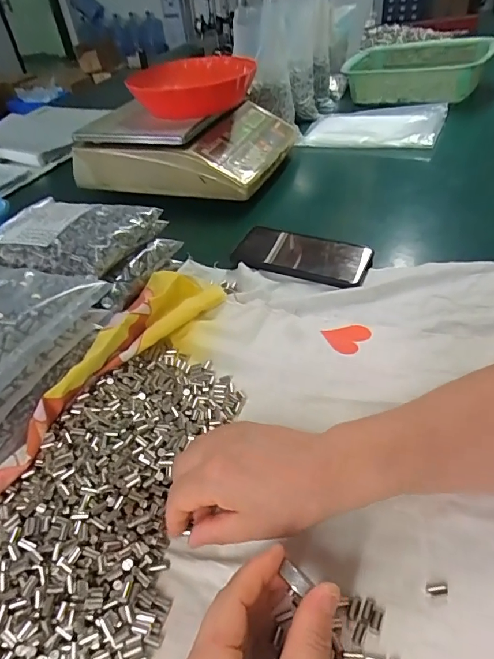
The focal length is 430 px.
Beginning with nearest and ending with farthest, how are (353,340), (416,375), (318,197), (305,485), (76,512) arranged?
1. (305,485)
2. (76,512)
3. (416,375)
4. (353,340)
5. (318,197)

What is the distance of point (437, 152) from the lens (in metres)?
0.760

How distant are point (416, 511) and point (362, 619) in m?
0.078

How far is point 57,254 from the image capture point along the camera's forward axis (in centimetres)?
42.6

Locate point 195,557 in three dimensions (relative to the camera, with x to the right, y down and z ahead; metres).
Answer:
(-0.034, 0.151, 0.287)

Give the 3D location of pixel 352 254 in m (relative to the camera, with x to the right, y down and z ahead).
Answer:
(0.126, -0.090, 0.516)

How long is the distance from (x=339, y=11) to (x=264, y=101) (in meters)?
0.342

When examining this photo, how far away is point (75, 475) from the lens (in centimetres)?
31.2

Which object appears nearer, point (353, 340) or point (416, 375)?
point (416, 375)

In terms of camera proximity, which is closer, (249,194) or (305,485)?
(305,485)

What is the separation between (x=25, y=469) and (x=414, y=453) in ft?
0.900

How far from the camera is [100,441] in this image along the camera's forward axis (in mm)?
340

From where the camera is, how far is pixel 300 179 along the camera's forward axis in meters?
0.766

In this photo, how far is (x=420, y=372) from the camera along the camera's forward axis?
1.249 feet

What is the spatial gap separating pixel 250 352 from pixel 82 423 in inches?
6.42

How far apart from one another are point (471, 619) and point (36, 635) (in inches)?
9.76

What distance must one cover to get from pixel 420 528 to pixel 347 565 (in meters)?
0.055

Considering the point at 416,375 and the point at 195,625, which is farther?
the point at 416,375

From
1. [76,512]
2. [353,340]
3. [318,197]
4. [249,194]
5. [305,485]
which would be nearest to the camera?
[305,485]

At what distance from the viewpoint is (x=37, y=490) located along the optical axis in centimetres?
31.0

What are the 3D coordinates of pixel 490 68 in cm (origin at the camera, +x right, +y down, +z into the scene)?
(50.0, -53.4, 88.7)

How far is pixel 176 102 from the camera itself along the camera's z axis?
2.188 ft

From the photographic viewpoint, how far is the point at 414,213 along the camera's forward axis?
0.601 metres
